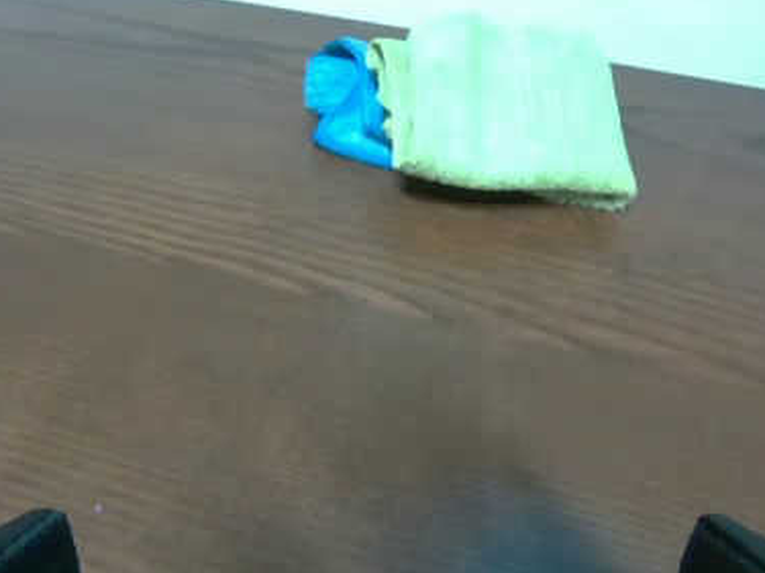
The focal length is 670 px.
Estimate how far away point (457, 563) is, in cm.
23.8
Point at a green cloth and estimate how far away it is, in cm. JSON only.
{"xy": [496, 94], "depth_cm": 38.1}
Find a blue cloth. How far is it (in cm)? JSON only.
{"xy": [341, 102], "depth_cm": 42.4}
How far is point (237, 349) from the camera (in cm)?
30.4
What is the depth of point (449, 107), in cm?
36.8
